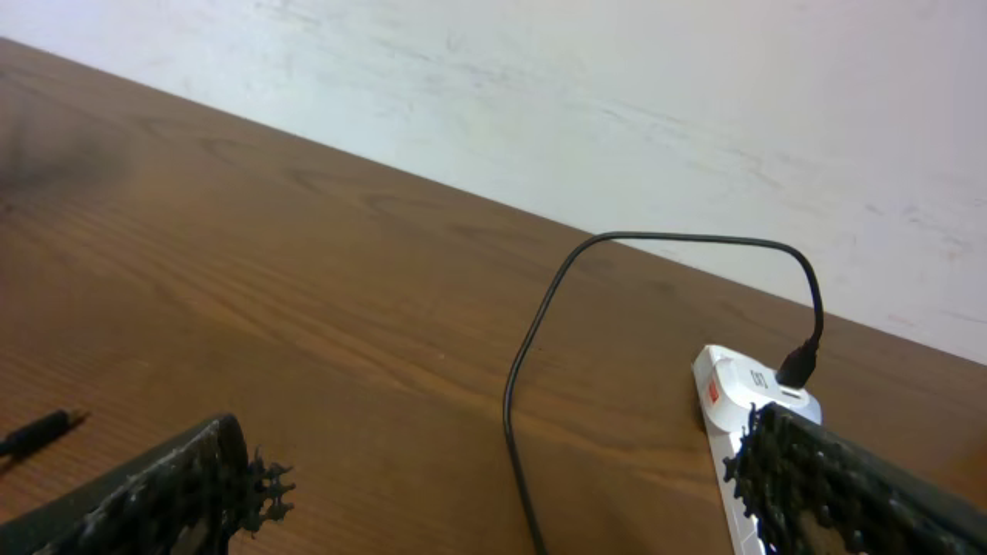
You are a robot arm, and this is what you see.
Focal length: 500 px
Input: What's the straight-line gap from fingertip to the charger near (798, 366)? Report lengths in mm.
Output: About 314 mm
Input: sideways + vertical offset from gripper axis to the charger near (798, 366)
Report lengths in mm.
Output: Right 204 mm, down 121 mm
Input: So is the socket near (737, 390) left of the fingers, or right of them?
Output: Right
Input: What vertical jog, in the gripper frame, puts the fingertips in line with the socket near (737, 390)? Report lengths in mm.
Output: Down 132 mm
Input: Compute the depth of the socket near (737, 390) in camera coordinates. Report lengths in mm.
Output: About 325 mm
